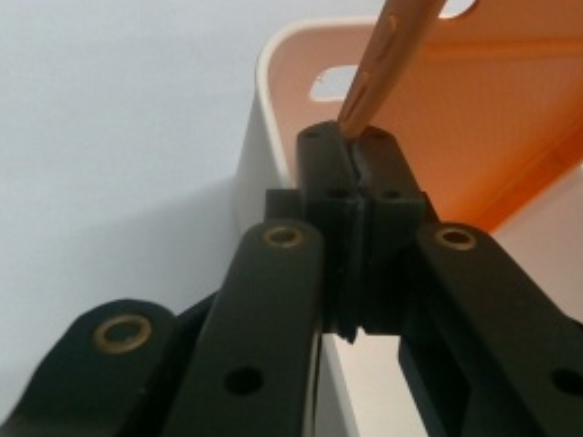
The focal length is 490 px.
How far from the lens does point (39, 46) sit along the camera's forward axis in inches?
8.39

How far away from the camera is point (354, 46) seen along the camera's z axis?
0.490 feet

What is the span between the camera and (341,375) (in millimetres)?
109

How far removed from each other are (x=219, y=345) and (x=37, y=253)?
158mm

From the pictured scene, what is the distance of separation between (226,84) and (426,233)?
0.557ft

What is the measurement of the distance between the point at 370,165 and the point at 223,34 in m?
0.17

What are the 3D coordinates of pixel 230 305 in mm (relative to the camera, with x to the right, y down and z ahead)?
(-8, 12, 66)

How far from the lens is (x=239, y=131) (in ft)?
0.73

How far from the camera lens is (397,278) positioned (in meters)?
0.09

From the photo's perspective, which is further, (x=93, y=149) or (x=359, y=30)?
(x=93, y=149)

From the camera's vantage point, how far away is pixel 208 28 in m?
0.23

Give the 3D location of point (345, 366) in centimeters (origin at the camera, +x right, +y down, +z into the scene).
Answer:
(2.3, 6.1, 20.2)

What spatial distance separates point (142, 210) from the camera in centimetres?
20.4

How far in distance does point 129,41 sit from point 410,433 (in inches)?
8.31

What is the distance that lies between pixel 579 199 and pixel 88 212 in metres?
0.18

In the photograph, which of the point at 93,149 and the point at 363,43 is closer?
the point at 363,43

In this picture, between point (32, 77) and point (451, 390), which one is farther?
point (32, 77)

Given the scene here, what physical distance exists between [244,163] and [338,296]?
0.293 ft

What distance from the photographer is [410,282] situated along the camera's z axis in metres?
0.09

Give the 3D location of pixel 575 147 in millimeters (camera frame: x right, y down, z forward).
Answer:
(83, -21, 139)

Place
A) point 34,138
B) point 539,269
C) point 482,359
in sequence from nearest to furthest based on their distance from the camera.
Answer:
point 482,359 → point 539,269 → point 34,138

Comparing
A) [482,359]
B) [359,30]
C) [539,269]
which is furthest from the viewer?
[539,269]

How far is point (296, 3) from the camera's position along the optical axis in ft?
0.82
